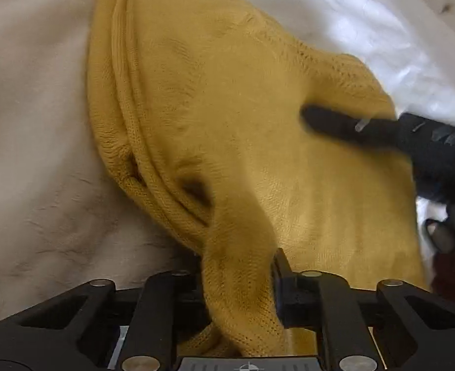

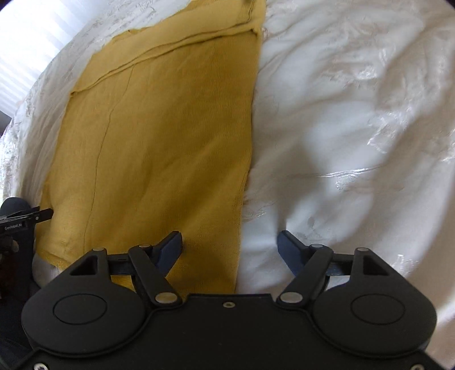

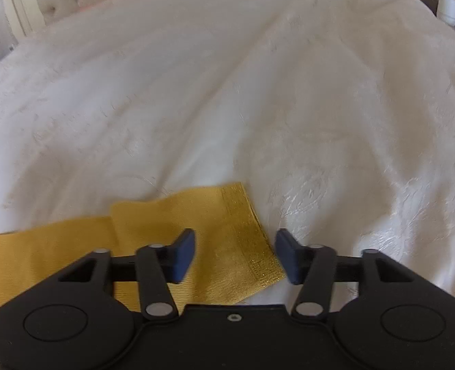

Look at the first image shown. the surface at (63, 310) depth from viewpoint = 8 cm
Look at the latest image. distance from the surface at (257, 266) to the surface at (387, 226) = 8 cm
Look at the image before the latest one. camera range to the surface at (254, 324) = 5 cm
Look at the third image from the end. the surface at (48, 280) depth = 10 cm
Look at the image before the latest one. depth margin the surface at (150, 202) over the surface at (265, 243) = 4 cm
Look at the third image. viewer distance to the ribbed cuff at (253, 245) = 16 cm
